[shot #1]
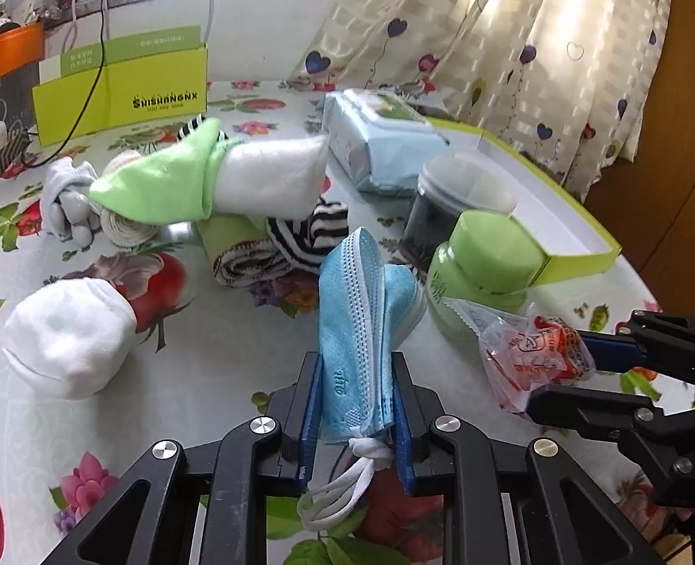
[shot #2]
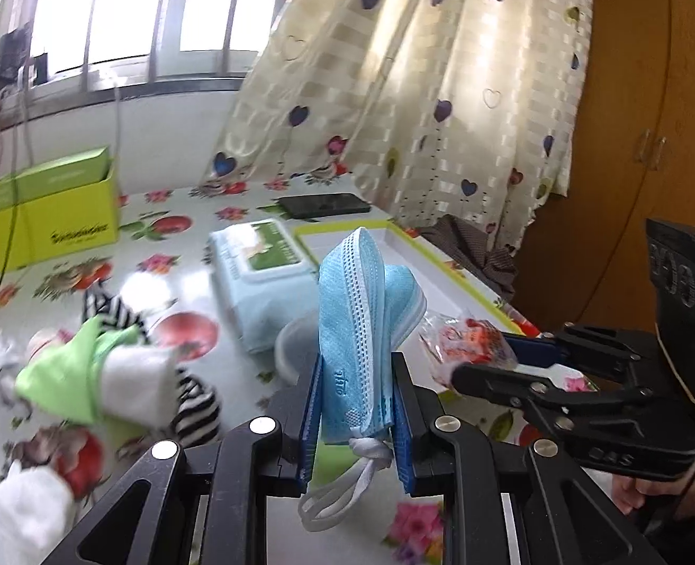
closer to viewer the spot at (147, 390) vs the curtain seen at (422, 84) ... spot at (147, 390)
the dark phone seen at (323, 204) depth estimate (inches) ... 22.9
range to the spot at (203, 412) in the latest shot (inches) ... 7.3
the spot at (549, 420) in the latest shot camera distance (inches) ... 4.3
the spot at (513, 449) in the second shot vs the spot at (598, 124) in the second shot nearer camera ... spot at (513, 449) in the second shot
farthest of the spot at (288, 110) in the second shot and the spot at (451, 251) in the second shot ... spot at (451, 251) in the second shot
